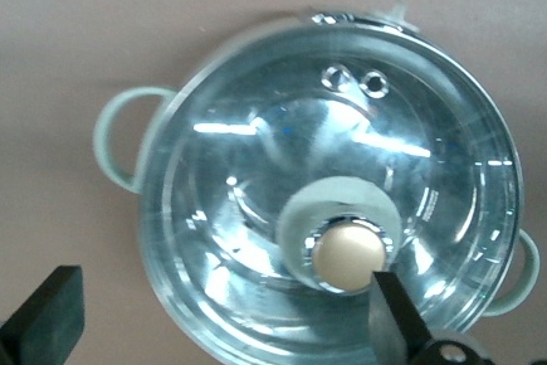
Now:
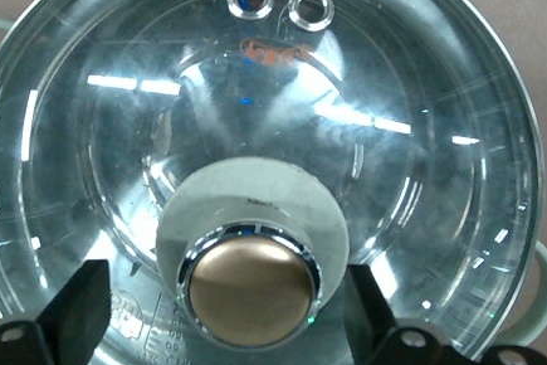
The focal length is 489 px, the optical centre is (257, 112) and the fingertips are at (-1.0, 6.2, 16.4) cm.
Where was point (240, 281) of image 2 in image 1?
[345, 251]
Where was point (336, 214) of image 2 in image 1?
[393, 210]
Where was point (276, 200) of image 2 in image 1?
[356, 203]
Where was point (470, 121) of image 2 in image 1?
[471, 146]
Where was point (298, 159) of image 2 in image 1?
[360, 177]
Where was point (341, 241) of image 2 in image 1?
[396, 227]
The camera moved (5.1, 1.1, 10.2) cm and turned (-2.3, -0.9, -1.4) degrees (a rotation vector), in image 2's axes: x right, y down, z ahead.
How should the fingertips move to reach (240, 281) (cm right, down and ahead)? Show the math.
Match in image 1: (345, 251)
Lens distortion: small
Corrected for the turn = (345, 251) rotated by (2.3, 0.9, 1.4) degrees = (349, 233)
Parallax in x = 349 - 240 = 109 px
Pixels from centre = 349 - 257 = 92 px
Depth = (focal length * move right - pixels from centre * move ahead) / parallax = (489 * 5.1 - 92 * 10.2) / 109 = (2493.9 - 938.4) / 109 = 1555.5 / 109 = 14.3 cm
Right of the camera = (x - centre x) * depth / focal length = (240 - 257) * 14.3 / 489 = -0.5 cm
Down from the camera = (y - centre y) * depth / focal length = (281 - 112) * 14.3 / 489 = 4.9 cm
From the fingertips = (right, down, depth) - fingertips = (-0.5, 4.9, 14.3) - (-1.0, 6.2, 16.4) = (0.5, -1.3, -2.1) cm
Between the fingers? maybe
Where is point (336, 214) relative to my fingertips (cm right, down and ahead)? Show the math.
Match in image 1: (393, 210)
Lens distortion: small
Corrected for the turn = (393, 210) rotated by (2.3, 0.9, 1.4) degrees = (398, 193)
Parallax in x = 398 - 336 = 62 px
Pixels from centre = 398 - 257 = 141 px
Depth = (focal length * move right - pixels from centre * move ahead) / parallax = (489 * 5.1 - 141 * 10.2) / 62 = (2493.9 - 1438.2) / 62 = 1055.7 / 62 = 17.0 cm
Right of the camera = (x - centre x) * depth / focal length = (336 - 257) * 17.0 / 489 = 2.7 cm
Down from the camera = (y - centre y) * depth / focal length = (214 - 112) * 17.0 / 489 = 3.5 cm
From the fingertips = (right, down, depth) - fingertips = (2.7, 3.5, 17.0) - (-1.0, 6.2, 16.4) = (3.7, -2.7, 0.6) cm
Between the fingers? no
